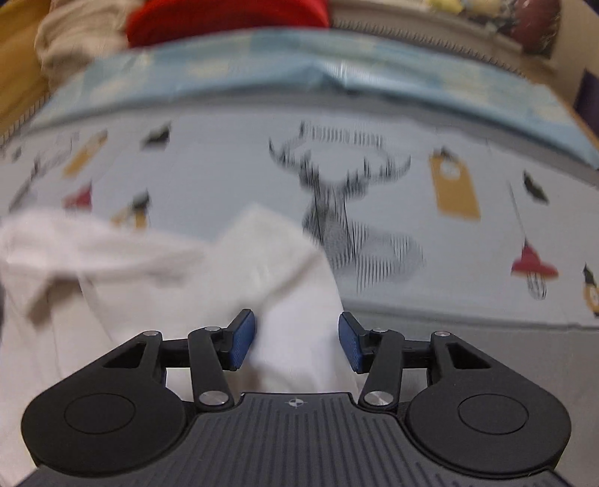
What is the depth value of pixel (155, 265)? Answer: 18.3 cm
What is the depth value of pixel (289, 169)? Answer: 30.4 cm
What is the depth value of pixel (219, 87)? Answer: 45.6 cm
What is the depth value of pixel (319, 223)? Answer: 25.8 cm
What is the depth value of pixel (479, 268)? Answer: 22.6 cm
